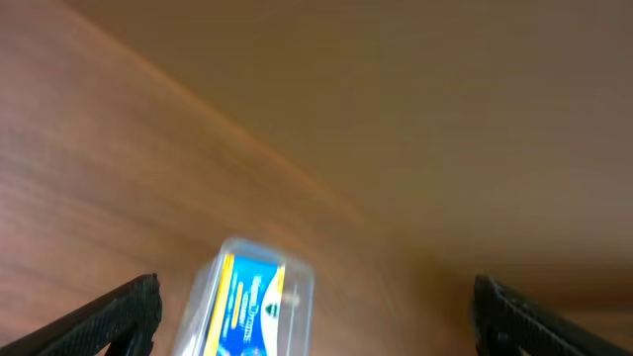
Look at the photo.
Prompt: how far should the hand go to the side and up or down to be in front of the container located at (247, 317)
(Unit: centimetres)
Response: 7.7 cm to the left; 22.6 cm down.

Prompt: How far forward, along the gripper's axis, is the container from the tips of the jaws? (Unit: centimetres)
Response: 18.2 cm.

